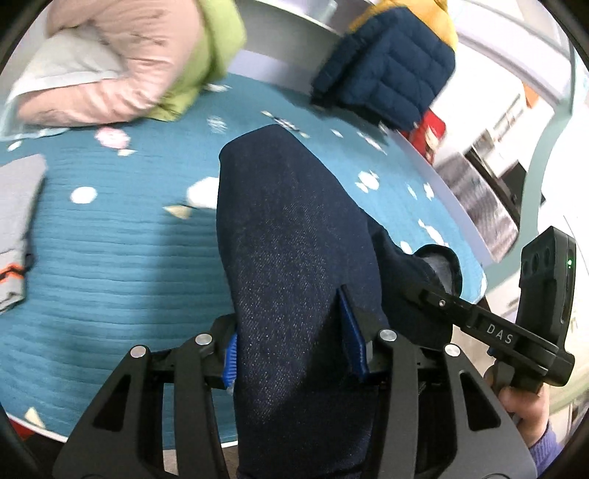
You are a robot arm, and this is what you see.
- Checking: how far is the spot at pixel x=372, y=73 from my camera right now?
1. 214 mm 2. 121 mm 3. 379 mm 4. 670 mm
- 4
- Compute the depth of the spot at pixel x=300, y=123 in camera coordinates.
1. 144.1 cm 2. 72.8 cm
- 2
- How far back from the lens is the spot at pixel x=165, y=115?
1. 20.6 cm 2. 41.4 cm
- 2
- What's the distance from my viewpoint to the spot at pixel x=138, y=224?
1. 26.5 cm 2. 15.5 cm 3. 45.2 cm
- 1
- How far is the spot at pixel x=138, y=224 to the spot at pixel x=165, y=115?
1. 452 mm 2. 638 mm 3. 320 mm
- 3
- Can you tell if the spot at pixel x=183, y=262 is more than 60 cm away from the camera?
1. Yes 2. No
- 2
